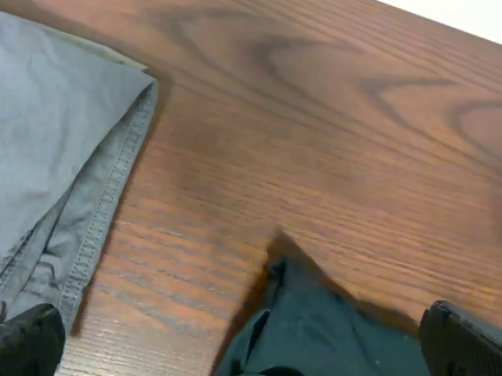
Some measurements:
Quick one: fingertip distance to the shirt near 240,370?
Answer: The shirt near 240,370 is 217 millimetres away.
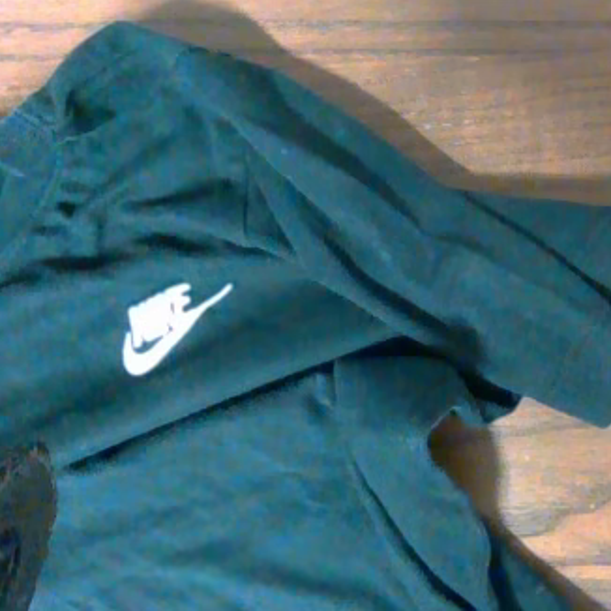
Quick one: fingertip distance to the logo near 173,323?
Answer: The logo near 173,323 is 156 millimetres away.
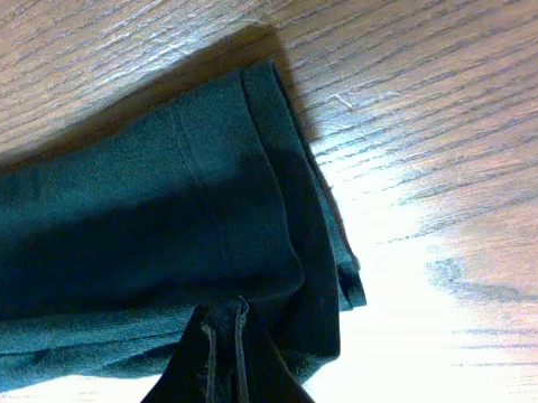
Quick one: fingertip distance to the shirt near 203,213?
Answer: The shirt near 203,213 is 54 millimetres away.
